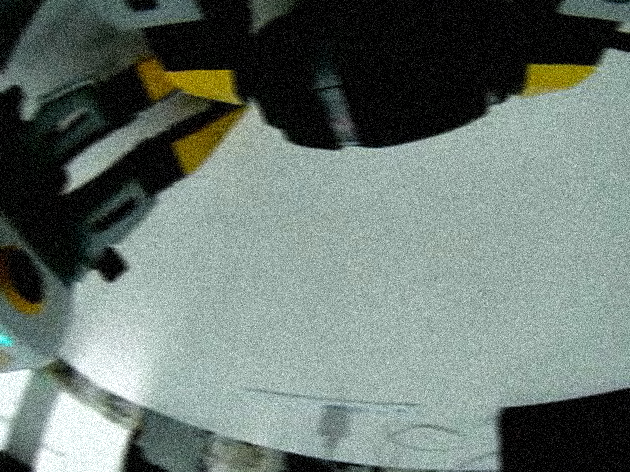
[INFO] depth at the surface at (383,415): 18.8 inches
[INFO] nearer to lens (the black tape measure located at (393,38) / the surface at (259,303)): The black tape measure located at (393,38)
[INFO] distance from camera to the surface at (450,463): 27.2 inches
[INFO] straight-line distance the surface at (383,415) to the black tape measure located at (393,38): 20.8 inches
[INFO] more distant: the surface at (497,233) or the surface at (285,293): The surface at (285,293)
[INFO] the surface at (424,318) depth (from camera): 10.7 inches
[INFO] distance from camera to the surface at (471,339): 10.9 inches
